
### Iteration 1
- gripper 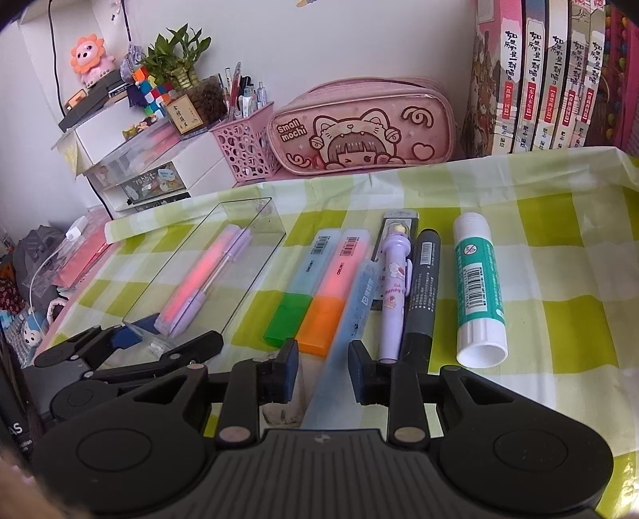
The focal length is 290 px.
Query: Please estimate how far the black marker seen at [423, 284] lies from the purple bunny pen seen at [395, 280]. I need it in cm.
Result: 1.9cm
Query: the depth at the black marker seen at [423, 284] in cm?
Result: 18.7cm

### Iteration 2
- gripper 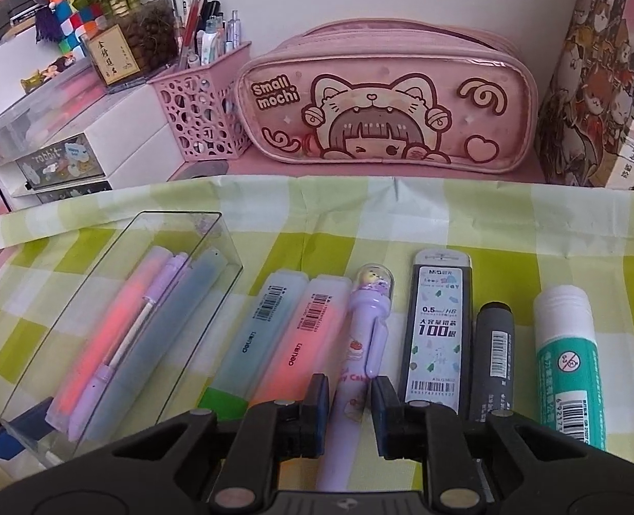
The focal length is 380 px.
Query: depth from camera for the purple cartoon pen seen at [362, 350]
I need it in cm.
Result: 15.7cm

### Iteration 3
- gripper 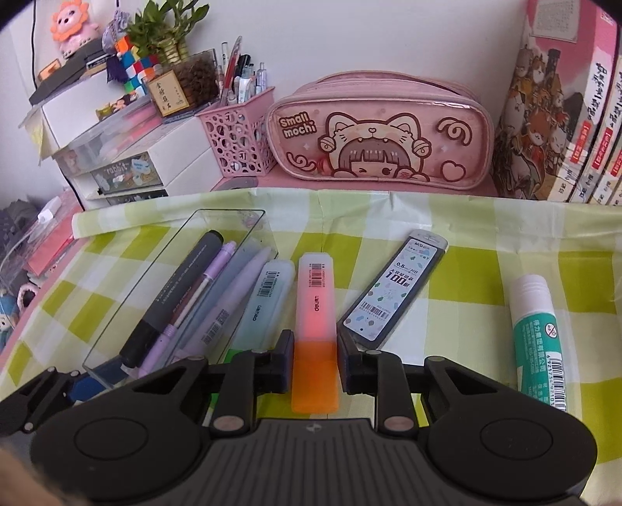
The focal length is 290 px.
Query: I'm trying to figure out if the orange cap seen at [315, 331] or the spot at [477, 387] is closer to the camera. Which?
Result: the spot at [477, 387]

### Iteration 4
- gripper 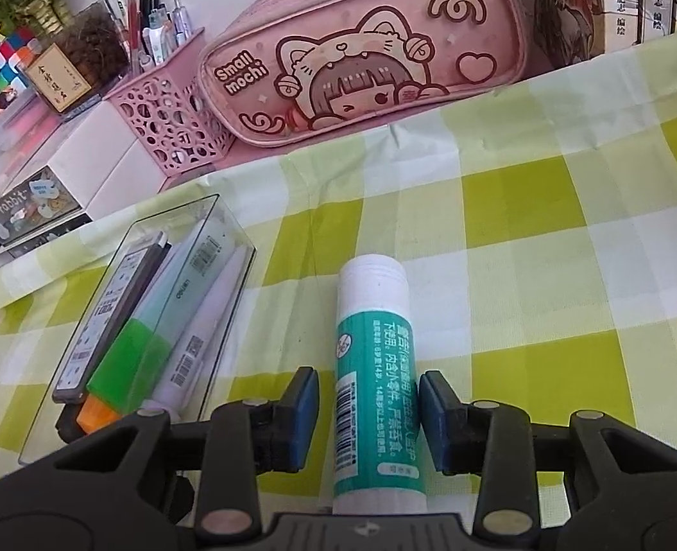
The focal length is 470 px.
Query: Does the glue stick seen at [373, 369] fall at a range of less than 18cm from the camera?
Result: yes
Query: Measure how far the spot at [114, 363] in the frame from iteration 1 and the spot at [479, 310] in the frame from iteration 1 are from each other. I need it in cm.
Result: 31.2cm
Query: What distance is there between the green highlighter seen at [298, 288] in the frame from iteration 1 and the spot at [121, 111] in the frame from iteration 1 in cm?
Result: 43.3cm
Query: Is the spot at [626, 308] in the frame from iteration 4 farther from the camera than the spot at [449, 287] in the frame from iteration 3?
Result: no
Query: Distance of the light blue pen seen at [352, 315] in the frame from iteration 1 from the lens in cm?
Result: 18.3cm
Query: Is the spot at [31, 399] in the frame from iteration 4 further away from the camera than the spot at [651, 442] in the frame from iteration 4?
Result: yes
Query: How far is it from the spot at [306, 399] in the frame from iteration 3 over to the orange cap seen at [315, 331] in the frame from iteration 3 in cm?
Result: 3.5cm
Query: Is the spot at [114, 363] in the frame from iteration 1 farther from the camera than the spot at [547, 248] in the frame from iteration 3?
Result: yes
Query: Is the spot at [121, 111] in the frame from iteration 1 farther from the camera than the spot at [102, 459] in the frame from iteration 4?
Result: yes
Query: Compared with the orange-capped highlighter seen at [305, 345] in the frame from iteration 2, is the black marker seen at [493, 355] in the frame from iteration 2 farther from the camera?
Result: no
